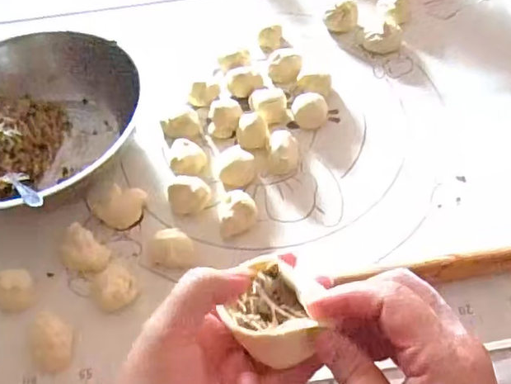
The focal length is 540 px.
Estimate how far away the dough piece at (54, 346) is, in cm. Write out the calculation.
Edge pixels: (50, 312), (50, 373)
Real size ≈ 5.5 cm
Apparent size = 373 - 312 = 61 px
Depth = focal length * real size / apparent size = 540 * 5.5 / 61 = 48.7 cm
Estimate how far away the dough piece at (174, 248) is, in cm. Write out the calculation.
Edge pixels: (148, 250), (195, 250)
Real size ≈ 4.8 cm
Apparent size = 195 - 148 = 47 px
Depth = focal length * real size / apparent size = 540 * 4.8 / 47 = 55.1 cm
